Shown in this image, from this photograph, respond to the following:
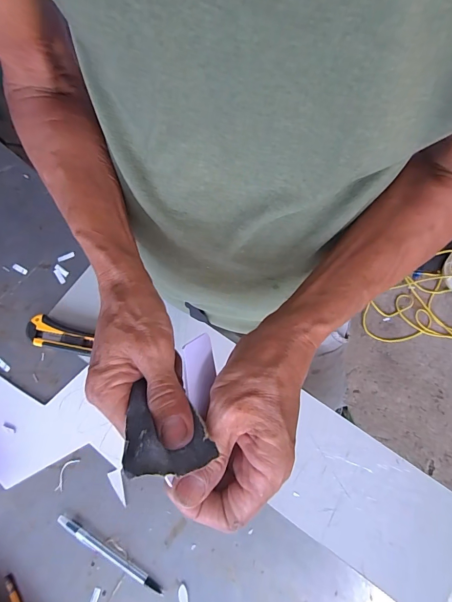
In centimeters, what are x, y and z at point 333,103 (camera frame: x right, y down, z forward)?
(5.9, -10.9, 20.0)

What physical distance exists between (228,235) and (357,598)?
0.436m

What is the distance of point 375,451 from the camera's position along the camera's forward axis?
0.446 m

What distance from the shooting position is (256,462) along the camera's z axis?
20.8cm

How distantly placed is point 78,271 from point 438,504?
56.8cm

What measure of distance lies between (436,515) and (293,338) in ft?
1.181

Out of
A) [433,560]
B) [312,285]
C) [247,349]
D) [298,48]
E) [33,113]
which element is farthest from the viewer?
[433,560]

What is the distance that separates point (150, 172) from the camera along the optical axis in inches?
11.69

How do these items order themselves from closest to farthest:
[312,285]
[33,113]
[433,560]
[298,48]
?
[298,48] → [312,285] → [33,113] → [433,560]

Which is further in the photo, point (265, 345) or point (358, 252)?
point (358, 252)

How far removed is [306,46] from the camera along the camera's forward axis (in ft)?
0.580

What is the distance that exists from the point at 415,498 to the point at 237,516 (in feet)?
1.075

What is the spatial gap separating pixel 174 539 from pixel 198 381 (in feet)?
1.011

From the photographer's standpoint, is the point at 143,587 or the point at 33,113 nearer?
the point at 33,113

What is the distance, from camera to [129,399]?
9.21 inches

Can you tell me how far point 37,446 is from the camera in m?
0.470

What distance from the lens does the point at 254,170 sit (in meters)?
0.259

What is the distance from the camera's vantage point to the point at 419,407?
1.190m

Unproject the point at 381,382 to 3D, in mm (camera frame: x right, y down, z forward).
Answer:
(532, 279, 1219)

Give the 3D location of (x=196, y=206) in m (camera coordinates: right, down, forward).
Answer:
(-0.024, -0.076, 0.290)

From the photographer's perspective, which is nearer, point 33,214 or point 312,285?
point 312,285

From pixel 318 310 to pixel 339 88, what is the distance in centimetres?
13.1

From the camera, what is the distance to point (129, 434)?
213mm
